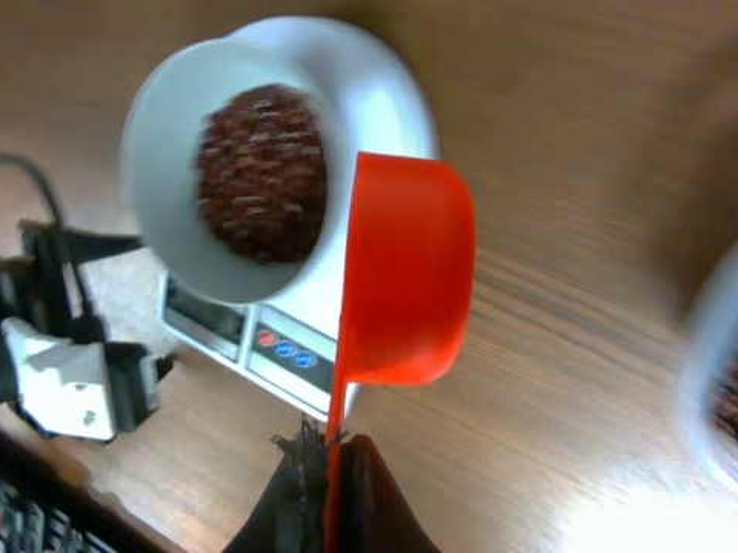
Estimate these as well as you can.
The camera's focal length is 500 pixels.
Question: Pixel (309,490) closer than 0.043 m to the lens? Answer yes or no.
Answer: no

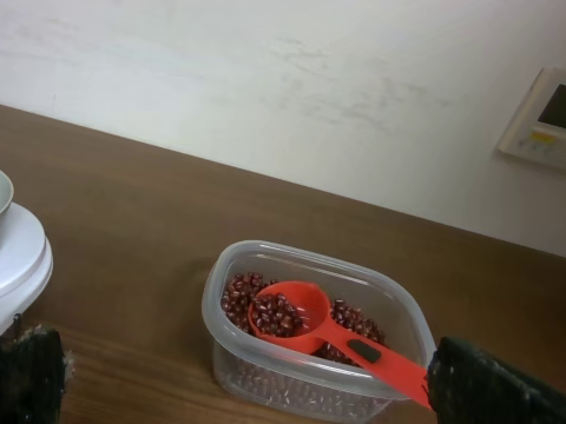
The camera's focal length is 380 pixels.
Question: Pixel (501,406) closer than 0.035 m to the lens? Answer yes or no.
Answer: no

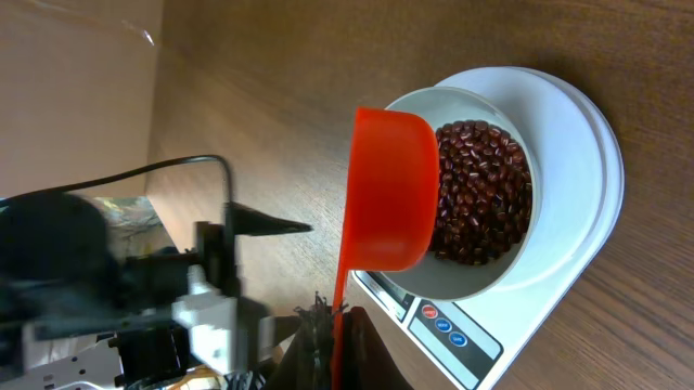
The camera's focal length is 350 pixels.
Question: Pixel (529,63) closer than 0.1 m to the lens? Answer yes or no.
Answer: no

